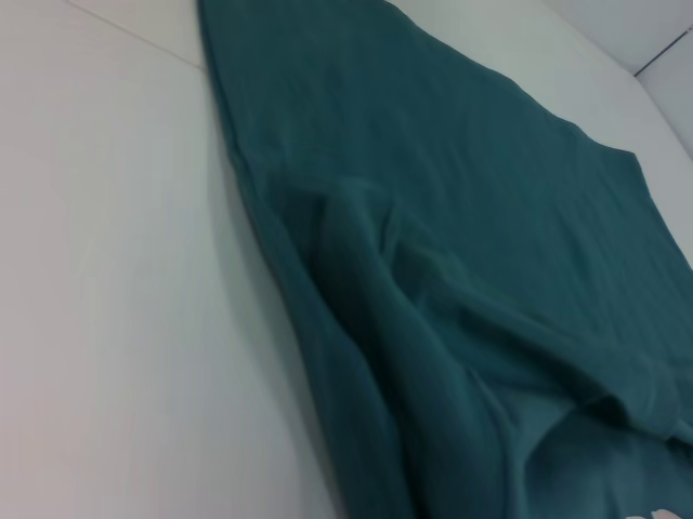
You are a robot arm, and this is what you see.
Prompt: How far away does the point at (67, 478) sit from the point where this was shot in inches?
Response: 6.5 inches

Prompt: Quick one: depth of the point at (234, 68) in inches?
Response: 12.7 inches

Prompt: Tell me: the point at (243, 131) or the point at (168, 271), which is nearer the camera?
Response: the point at (168, 271)

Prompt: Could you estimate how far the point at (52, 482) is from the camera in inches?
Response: 6.4 inches

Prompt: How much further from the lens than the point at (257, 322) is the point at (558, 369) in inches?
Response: 3.8 inches

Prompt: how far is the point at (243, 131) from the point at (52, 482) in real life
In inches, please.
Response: 7.0 inches

